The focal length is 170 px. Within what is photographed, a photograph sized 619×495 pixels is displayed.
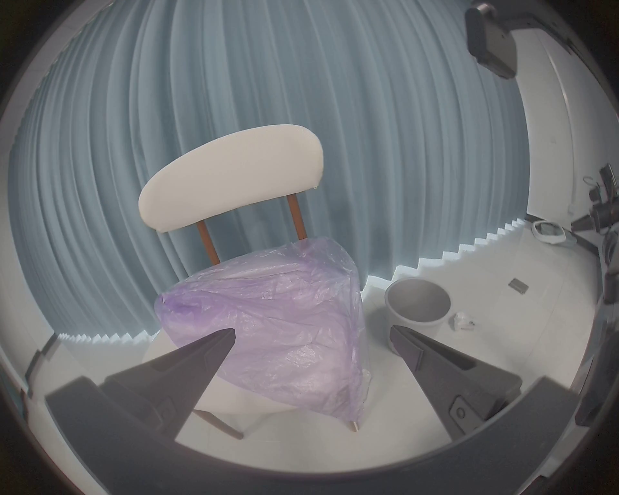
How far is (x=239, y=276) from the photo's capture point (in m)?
0.331

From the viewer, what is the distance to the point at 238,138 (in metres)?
0.345

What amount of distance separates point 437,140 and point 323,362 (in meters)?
1.077

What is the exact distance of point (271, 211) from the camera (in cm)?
70.4

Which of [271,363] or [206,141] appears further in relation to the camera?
[206,141]

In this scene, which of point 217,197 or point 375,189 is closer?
point 217,197

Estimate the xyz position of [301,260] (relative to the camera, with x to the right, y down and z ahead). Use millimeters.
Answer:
(-18, 25, 371)

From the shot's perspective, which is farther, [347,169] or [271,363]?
[347,169]

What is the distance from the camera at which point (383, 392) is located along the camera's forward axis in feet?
1.412

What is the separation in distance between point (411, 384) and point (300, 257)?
58.5cm

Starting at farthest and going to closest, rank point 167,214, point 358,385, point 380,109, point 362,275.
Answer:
point 362,275 > point 380,109 > point 167,214 > point 358,385

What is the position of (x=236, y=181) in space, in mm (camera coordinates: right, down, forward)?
(-186, -172, 387)

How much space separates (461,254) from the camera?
96.9 cm

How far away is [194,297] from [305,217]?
0.512 meters

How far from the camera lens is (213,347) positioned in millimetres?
67

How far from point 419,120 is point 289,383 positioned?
1.008 m

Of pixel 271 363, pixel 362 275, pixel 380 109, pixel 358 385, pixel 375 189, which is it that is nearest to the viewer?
pixel 358 385

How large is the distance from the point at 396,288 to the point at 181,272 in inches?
35.76

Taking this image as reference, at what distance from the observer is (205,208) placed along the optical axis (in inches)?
16.06

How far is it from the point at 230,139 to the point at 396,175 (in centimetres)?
75.5

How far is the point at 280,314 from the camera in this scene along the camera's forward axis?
0.261 metres

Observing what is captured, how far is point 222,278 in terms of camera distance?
0.321 m

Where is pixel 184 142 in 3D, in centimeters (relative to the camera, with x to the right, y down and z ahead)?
(-47.7, -40.9, 47.4)
